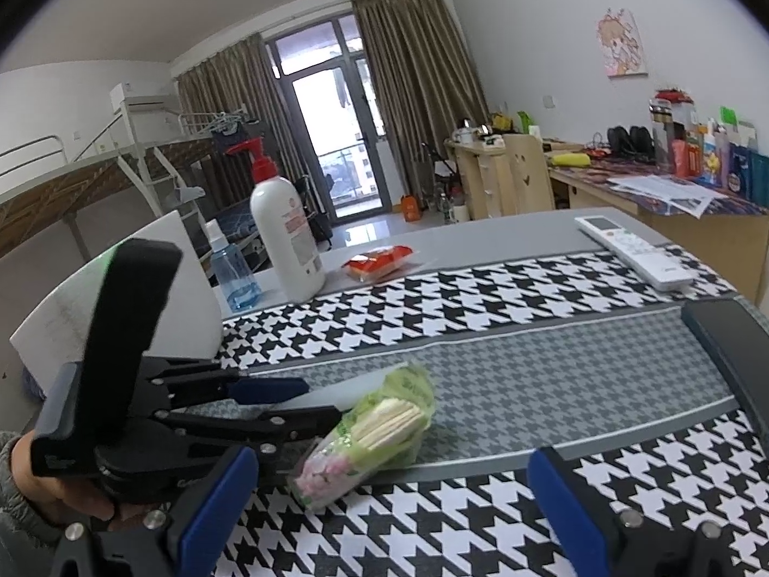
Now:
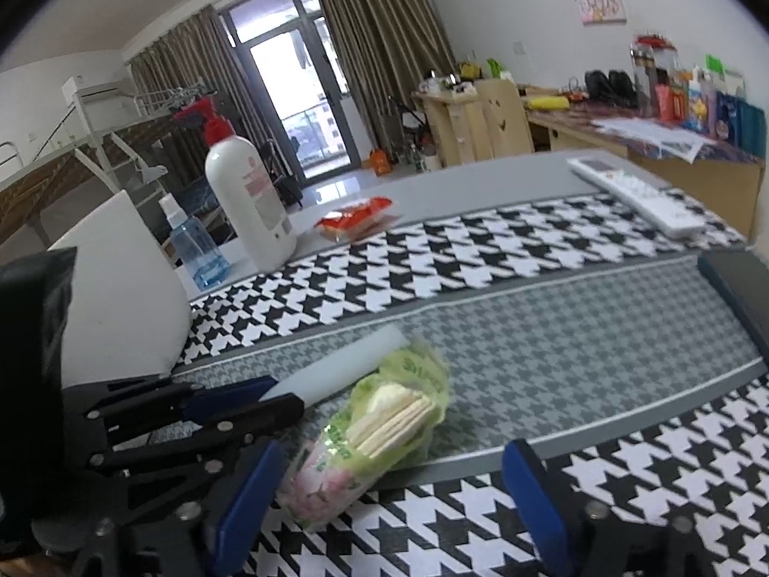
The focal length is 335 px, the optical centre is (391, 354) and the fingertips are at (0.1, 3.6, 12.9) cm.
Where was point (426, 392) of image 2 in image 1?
[418, 405]
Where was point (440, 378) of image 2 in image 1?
[430, 395]
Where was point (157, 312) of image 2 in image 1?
[194, 323]
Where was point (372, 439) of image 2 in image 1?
[371, 435]
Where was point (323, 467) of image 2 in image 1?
[330, 452]
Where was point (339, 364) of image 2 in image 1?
[354, 385]
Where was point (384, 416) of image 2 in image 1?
[382, 419]
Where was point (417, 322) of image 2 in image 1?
[422, 356]
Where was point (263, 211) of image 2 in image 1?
[298, 248]
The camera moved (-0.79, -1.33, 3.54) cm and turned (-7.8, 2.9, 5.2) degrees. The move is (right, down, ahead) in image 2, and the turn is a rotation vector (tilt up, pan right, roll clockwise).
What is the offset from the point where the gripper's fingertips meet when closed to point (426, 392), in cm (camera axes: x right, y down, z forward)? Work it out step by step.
In image 1: (418, 405)
Lens distortion: small
Without the rotation = (418, 405) rotated by (7.8, -2.9, -5.2) degrees = (403, 357)
Parallax in y = 357 − 392 = -35 px
Pixels from centre = 357 − 354 = 3 px
Depth = (focal length × move down − pixels from centre × move ahead) ÷ parallax = (335 × (-1.33) − 3 × 3.54) ÷ (-35) = (-445.55 − 10.62) ÷ (-35) = -456.17 ÷ (-35) = 13.0 cm
Right of the camera = (x − centre x) × depth ÷ focal length = (426 − 391) × 13.0 ÷ 335 = 1.4 cm
Down from the camera = (y − centre y) × depth ÷ focal length = (392 − 354) × 13.0 ÷ 335 = 1.5 cm
From the fingertips = (right, down, depth) − fingertips = (1.4, 1.5, 13.0) − (0.1, 3.6, 12.9) = (1.3, -2.1, 0.1) cm
Would the fingertips close on that exact spot? no
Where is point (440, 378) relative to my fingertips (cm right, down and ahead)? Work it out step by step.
In image 1: (430, 395)
Lens distortion: small
Without the rotation = (430, 395) rotated by (7.8, -2.9, -5.2) degrees = (414, 346)
Parallax in y = 346 − 378 = -32 px
Pixels from centre = 346 − 354 = -8 px
Depth = (focal length × move down − pixels from centre × move ahead) ÷ parallax = (335 × (-1.33) − (-8) × 3.54) ÷ (-32) = (-445.55 − (-28.32)) ÷ (-32) = -417.23 ÷ (-32) = 13.0 cm
Right of the camera = (x − centre x) × depth ÷ focal length = (440 − 391) × 13.0 ÷ 335 = 1.9 cm
Down from the camera = (y − centre y) × depth ÷ focal length = (378 − 354) × 13.0 ÷ 335 = 0.9 cm
From the fingertips = (right, down, depth) − fingertips = (1.9, 0.9, 13.0) − (0.1, 3.6, 12.9) = (1.8, -2.7, 0.1) cm
Would the fingertips close on that exact spot? no
